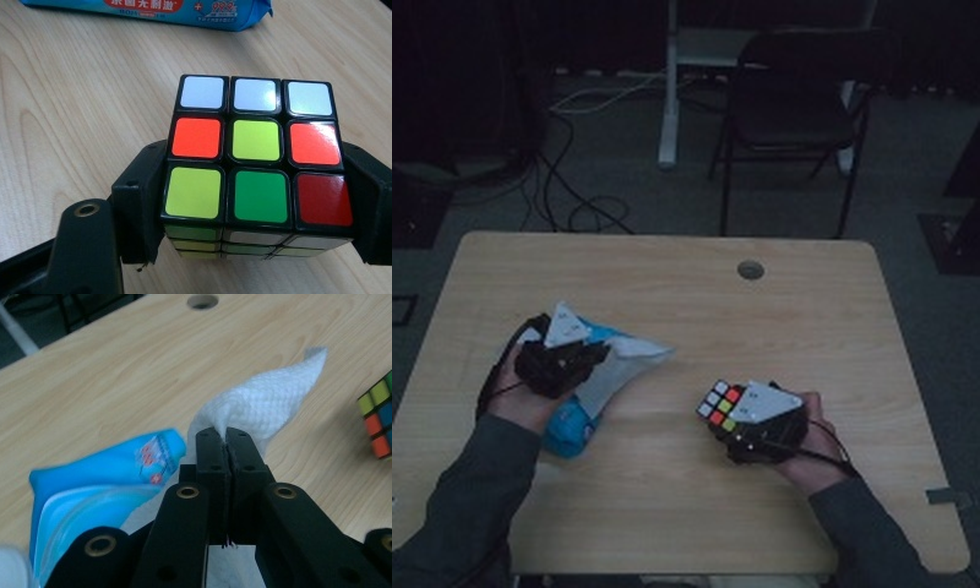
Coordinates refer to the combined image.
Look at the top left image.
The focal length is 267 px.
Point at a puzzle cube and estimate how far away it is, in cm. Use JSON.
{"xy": [257, 152], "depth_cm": 7.3}
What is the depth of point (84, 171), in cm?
15.1
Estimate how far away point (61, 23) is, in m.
0.20
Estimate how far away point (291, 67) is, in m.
0.25
